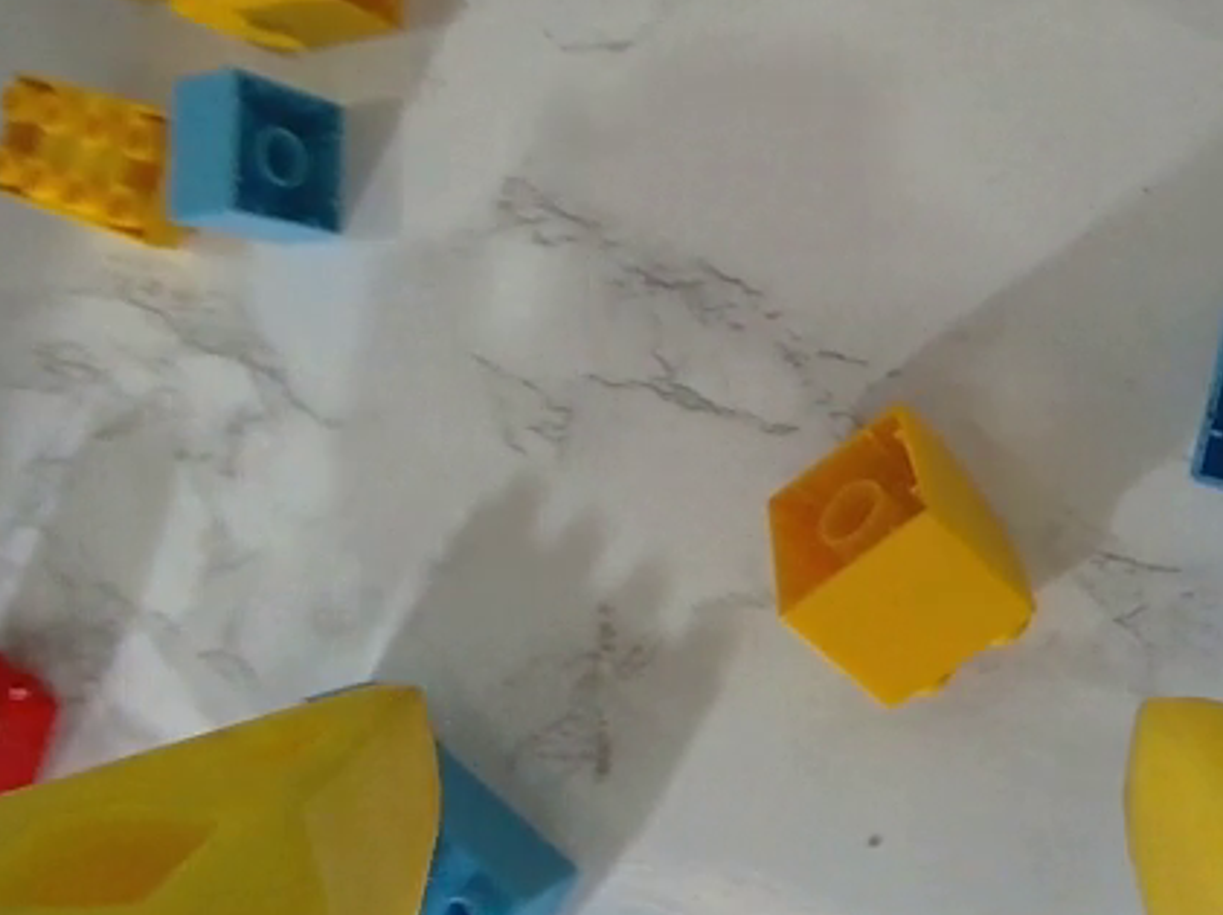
<question>If the picture loses rows of pixels from its top, does the small blue lego located at (501, 881) outlast the yellow lego located at (901, 579)?</question>
<answer>Yes</answer>
<question>Horizontally speaking, is the small blue lego located at (501, 881) between the yellow lego located at (901, 579) and the left edge of the image?</question>
<answer>Yes</answer>
<question>If this photo were cropped to just its right half, would most of the yellow lego located at (901, 579) survive the crop?</question>
<answer>Yes</answer>
